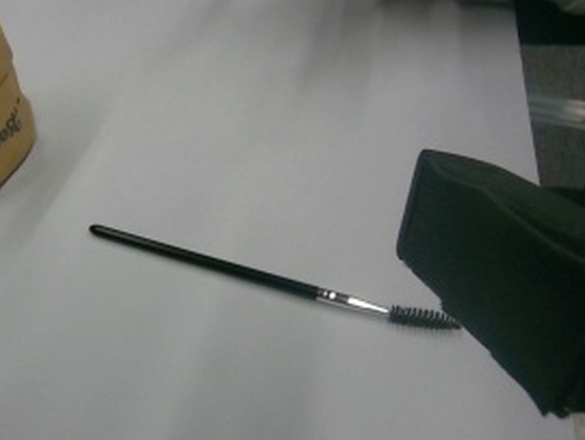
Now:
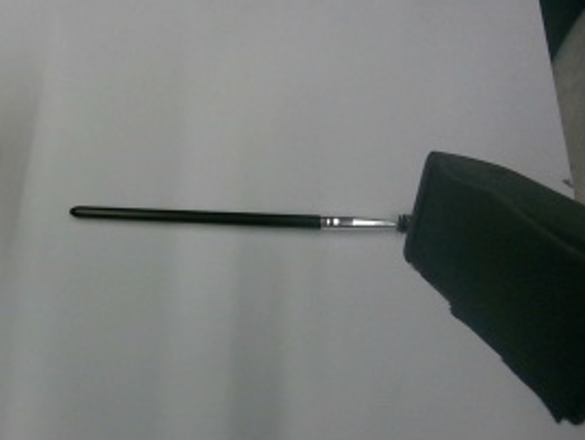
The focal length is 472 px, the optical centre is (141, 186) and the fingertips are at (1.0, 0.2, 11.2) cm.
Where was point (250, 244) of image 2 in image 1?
[250, 297]
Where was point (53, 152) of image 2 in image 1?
[90, 179]
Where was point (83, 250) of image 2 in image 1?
[91, 264]
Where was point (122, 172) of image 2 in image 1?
[147, 209]
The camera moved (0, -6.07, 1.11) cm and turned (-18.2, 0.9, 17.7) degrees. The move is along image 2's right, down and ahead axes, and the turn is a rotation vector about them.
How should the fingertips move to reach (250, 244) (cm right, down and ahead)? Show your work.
Match in image 1: (250, 297)
Lens distortion: small
Without the rotation = (250, 297) rotated by (18.2, -0.9, -17.7) degrees = (246, 111)
Parallax in y = 111 - 244 = -133 px
Pixels from centre = 111 - 186 = -75 px
Depth = (focal length * move down - pixels from centre * move ahead) / parallax = (472 * (-6.07) - (-75) * 1.11) / (-133) = (-2865.04 - (-83.25)) / (-133) = -2781.79 / (-133) = 20.9 cm
Right of the camera = (x - centre x) * depth / focal length = (250 - 141) * 20.9 / 472 = 4.8 cm
Down from the camera = (y - centre y) * depth / focal length = (244 - 186) * 20.9 / 472 = 2.6 cm
From the fingertips = (right, down, depth) - fingertips = (4.8, 2.6, 20.9) - (1.0, 0.2, 11.2) = (3.8, 2.4, 9.7) cm
Between the fingers? no
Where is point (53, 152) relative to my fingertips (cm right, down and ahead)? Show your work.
Match in image 1: (90, 179)
Lens distortion: small
Without the rotation = (90, 179) rotated by (18.2, -0.9, -17.7) degrees = (56, 44)
Parallax in y = 44 - 152 = -108 px
Pixels from centre = 44 - 186 = -142 px
Depth = (focal length * move down - pixels from centre * move ahead) / parallax = (472 * (-6.07) - (-142) * 1.11) / (-108) = (-2865.04 - (-157.62)) / (-108) = -2707.42 / (-108) = 25.1 cm
Right of the camera = (x - centre x) * depth / focal length = (53 - 141) * 25.1 / 472 = -4.7 cm
Down from the camera = (y - centre y) * depth / focal length = (152 - 186) * 25.1 / 472 = -1.8 cm
From the fingertips = (right, down, depth) - fingertips = (-4.7, -1.8, 25.1) - (1.0, 0.2, 11.2) = (-5.7, -2.0, 13.9) cm
Between the fingers? no
